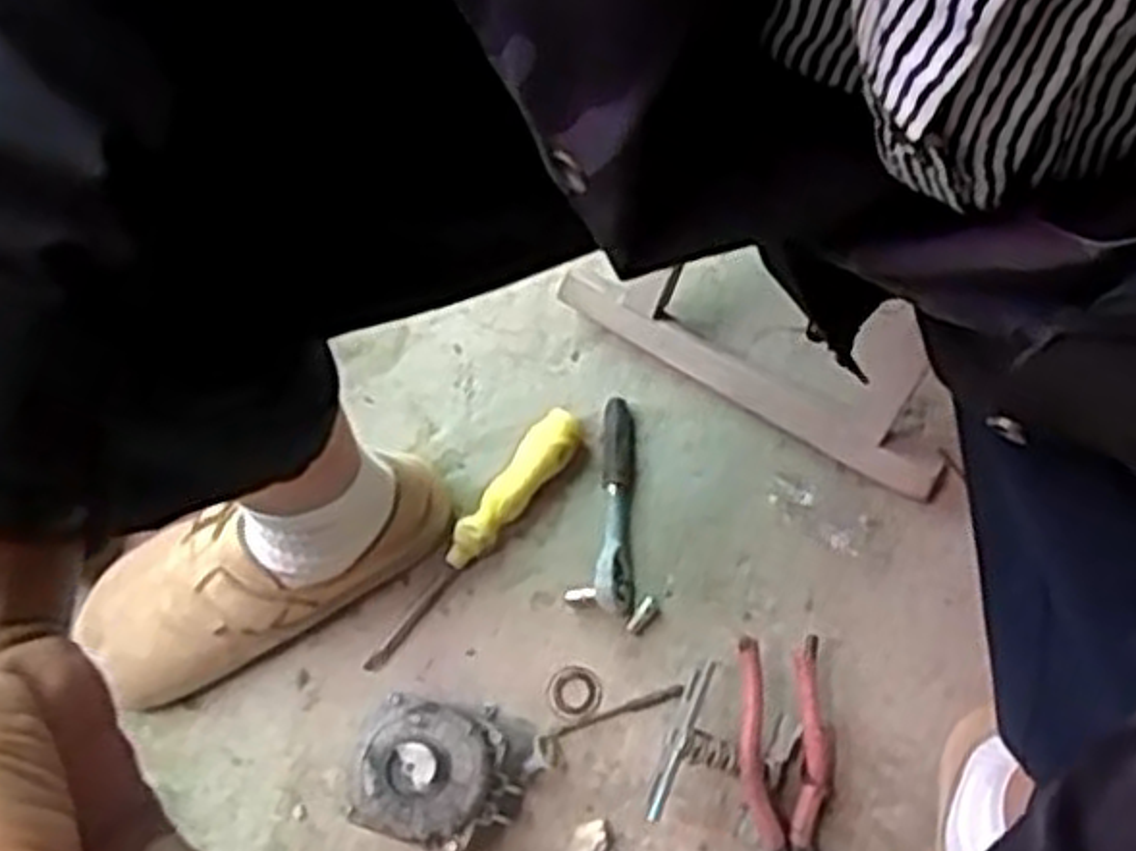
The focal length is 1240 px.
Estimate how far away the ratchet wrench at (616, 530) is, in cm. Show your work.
Edges: (622, 397), (577, 609)
Real size across the view: about 14.4 cm
Size in pixels = sqrt((622 - 577)^2 + (609 - 397)^2) = 217 px
Distance from the camera = focal length * real size / size in pixels = 1240 * 14.4 / 217 = 82.3 cm
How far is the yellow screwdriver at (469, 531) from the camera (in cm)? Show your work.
Edges: (582, 426), (363, 663)
Real size across the view: about 21.3 cm
Size in pixels = sqrt((582 - 363)^2 + (663 - 426)^2) = 323 px
Distance from the camera = focal length * real size / size in pixels = 1240 * 21.3 / 323 = 81.8 cm
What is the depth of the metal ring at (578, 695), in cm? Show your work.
Edges: (546, 691), (602, 691)
Real size across the view: about 3.6 cm
Size in pixels = 602 - 546 = 56 px
Distance from the camera = focal length * real size / size in pixels = 1240 * 3.6 / 56 = 79.7 cm
